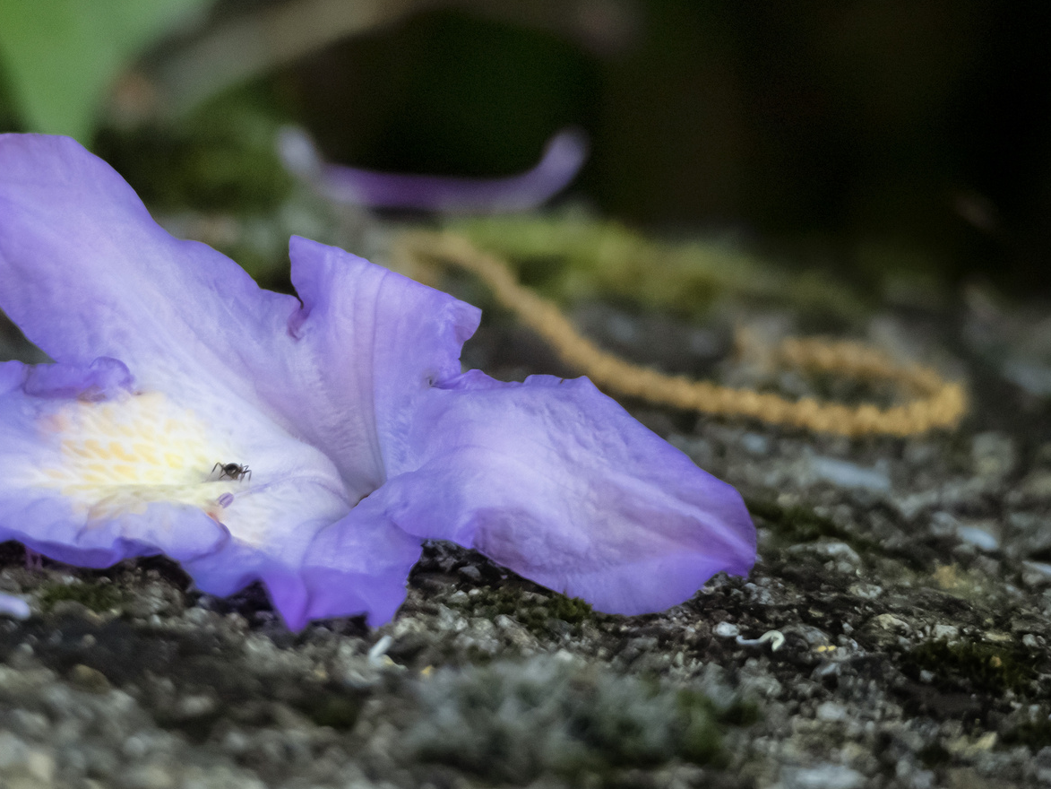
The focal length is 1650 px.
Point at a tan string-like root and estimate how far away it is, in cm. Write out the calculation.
Pixel: (710, 394)
Opposite edges: (405, 246), (950, 425)
Apparent size = √((950 - 405)² + (425 - 246)²) = 574 px
True size ≈ 5.4 cm
Depth = focal length · true size / apparent size = 1650 · 5.4 / 574 = 15.5 cm
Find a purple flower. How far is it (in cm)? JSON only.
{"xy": [271, 419], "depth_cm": 11.2}
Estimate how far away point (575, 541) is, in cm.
10.2
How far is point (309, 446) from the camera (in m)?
0.112
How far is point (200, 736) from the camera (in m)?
0.095
